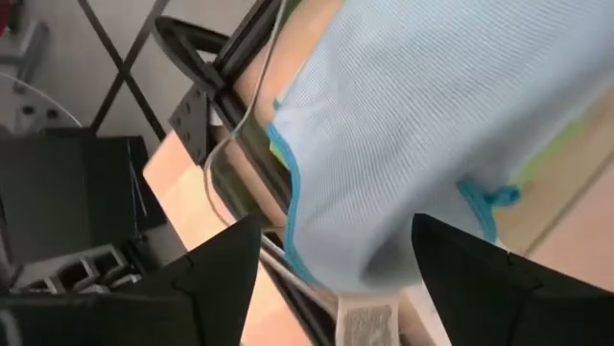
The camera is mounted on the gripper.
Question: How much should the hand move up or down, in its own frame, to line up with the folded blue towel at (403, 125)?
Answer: up by 1 inch

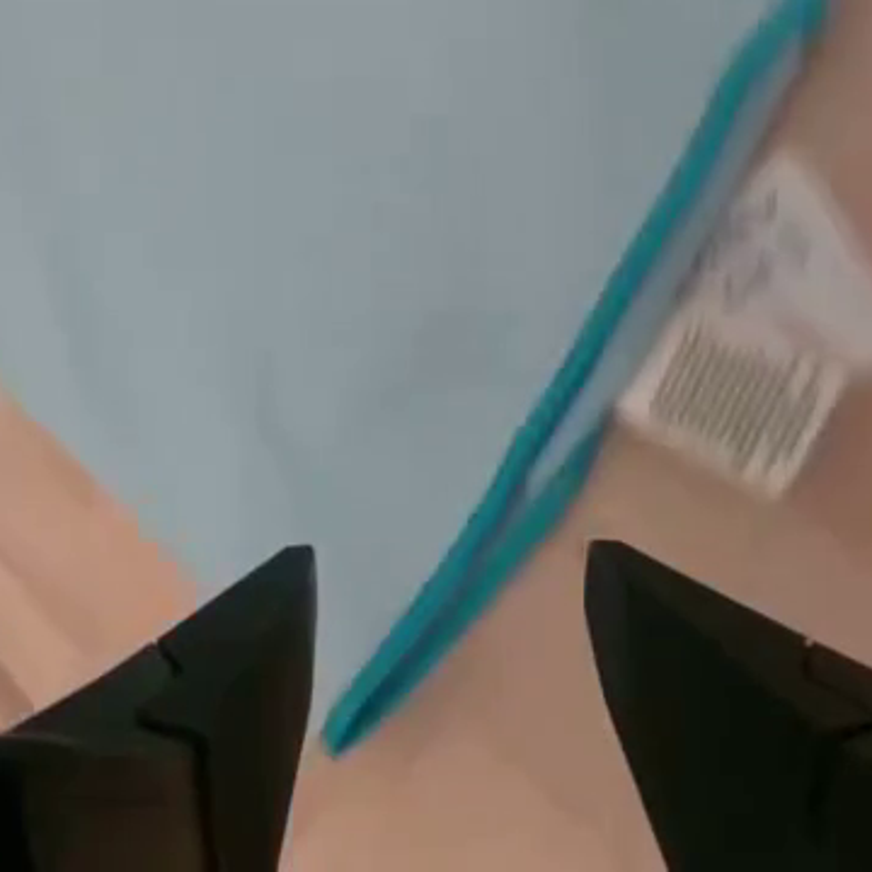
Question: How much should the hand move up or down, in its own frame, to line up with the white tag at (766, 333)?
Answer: up by 1 inch

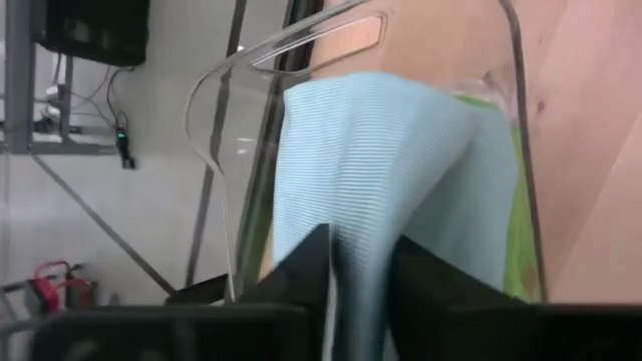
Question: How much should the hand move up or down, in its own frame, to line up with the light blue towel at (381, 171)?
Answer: up by 1 inch

